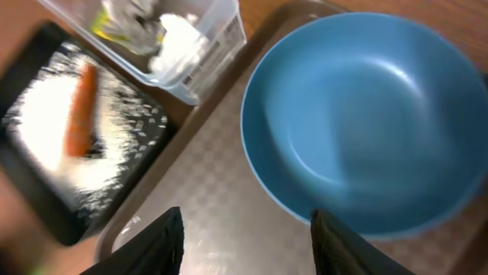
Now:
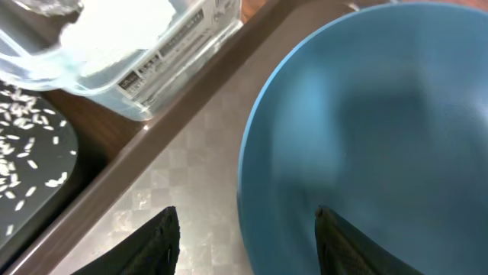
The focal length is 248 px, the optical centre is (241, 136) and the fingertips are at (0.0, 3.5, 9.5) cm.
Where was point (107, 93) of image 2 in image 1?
[177, 87]
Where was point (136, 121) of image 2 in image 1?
[190, 105]
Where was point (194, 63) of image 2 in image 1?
[220, 68]
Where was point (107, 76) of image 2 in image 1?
[176, 79]
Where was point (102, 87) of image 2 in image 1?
[175, 84]
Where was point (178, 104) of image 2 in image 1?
[213, 93]
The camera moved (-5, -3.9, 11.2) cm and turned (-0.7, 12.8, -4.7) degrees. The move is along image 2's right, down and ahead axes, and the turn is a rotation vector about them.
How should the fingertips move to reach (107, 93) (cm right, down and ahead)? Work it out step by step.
Match in image 1: (177, 87)
Lens distortion: small
Corrected for the turn = (177, 87) rotated by (0.7, -12.8, 4.7) degrees = (118, 71)
Parallax in y = 71 - 93 = -22 px
Pixels from centre = 71 - 136 = -65 px
Depth = (focal length * move down - pixels from centre * move ahead) / parallax = (248 * (-3.9) - (-65) * 11.2) / (-22) = (-967.2 - (-728)) / (-22) = -239.2 / (-22) = 10.9 cm
Right of the camera = (x - centre x) * depth / focal length = (107 - 241) * 10.9 / 248 = -5.9 cm
Down from the camera = (y - centre y) * depth / focal length = (93 - 136) * 10.9 / 248 = -1.9 cm
From the fingertips = (right, down, depth) - fingertips = (-5.9, -1.9, 10.9) - (0.0, 3.5, 9.5) = (-5.9, -5.4, 1.4) cm
Is that point where the fingertips would close? no
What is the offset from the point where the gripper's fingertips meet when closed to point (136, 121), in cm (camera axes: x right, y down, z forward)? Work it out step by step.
Match in image 1: (190, 105)
Lens distortion: small
Corrected for the turn = (190, 105) rotated by (0.7, -12.8, 4.7) degrees = (131, 93)
Parallax in y = 93 - 121 = -28 px
Pixels from centre = 93 - 136 = -43 px
Depth = (focal length * move down - pixels from centre * move ahead) / parallax = (248 * (-3.9) - (-43) * 11.2) / (-28) = (-967.2 - (-481.6)) / (-28) = -485.6 / (-28) = 17.3 cm
Right of the camera = (x - centre x) * depth / focal length = (136 - 241) * 17.3 / 248 = -7.3 cm
Down from the camera = (y - centre y) * depth / focal length = (121 - 136) * 17.3 / 248 = -1.0 cm
From the fingertips = (right, down, depth) - fingertips = (-7.3, -1.0, 17.3) - (0.0, 3.5, 9.5) = (-7.3, -4.5, 7.8) cm
Is that point where the fingertips would close? no
